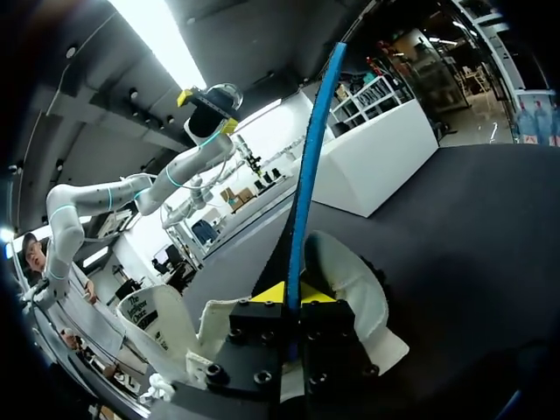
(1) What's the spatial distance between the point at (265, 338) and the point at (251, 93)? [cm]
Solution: Approx. 531.4 cm.
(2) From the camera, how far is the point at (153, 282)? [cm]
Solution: Approx. 410.7 cm.
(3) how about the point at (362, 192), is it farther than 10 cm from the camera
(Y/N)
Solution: Y.
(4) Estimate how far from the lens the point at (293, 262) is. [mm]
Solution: Approx. 89 mm.
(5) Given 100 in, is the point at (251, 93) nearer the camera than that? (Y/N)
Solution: N.
